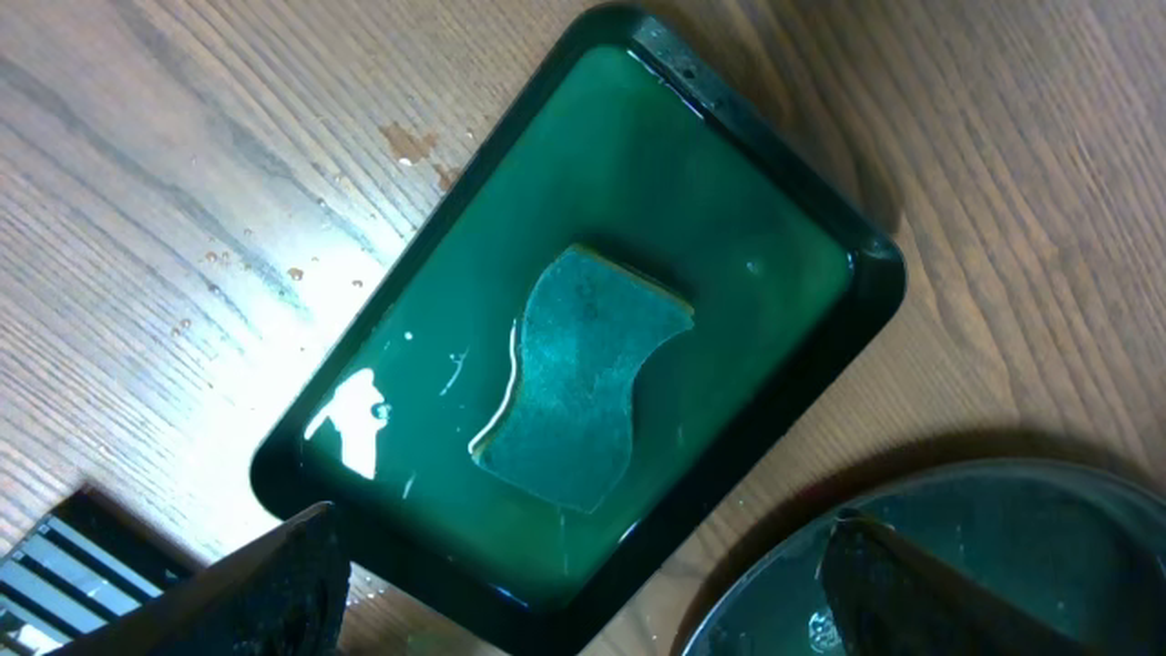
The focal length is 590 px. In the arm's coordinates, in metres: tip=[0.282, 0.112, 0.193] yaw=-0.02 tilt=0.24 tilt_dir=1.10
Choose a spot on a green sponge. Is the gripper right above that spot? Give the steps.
Green sponge: pixel (602, 317)
Spot straight below the gripper: (543, 309)
Error right in the picture ≈ 0.026 m
Error up in the picture ≈ -0.002 m
Picture right, in the arm's axes = (cos(yaw), sin(yaw)) = (cos(-0.02), sin(-0.02)) = (1.000, -0.020)
Picture up, in the arm's axes = (-sin(yaw), cos(yaw)) = (0.020, 1.000)
Move = error right * picture right + error up * picture up = 0.026 * (1.000, -0.020) + (-0.002) * (0.020, 1.000) = (0.026, -0.003) m
Target = tip + move = (0.282, 0.112) + (0.026, -0.003) = (0.308, 0.109) m
Distance to move = sqrt(0.026^2 + (-0.003)^2) = 0.026 m
Lined up (within 0.02 m)? 0.026 >= 0.02, so no
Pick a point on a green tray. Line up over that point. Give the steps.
Green tray: pixel (629, 164)
Spot straight below the gripper: (543, 309)
Error right in the picture ≈ 0.041 m
Error up in the picture ≈ 0.065 m
Picture right, in the arm's axes = (cos(yaw), sin(yaw)) = (cos(-0.02), sin(-0.02)) = (1.000, -0.020)
Picture up, in the arm's axes = (-sin(yaw), cos(yaw)) = (0.020, 1.000)
Move = error right * picture right + error up * picture up = 0.041 * (1.000, -0.020) + 0.065 * (0.020, 1.000) = (0.042, 0.064) m
Target = tip + move = (0.282, 0.112) + (0.042, 0.064) = (0.324, 0.176) m
Distance to move = sqrt(0.042^2 + 0.064^2) = 0.077 m
Lined up to begin with (within 0.02 m)? 0.077 >= 0.02, so no
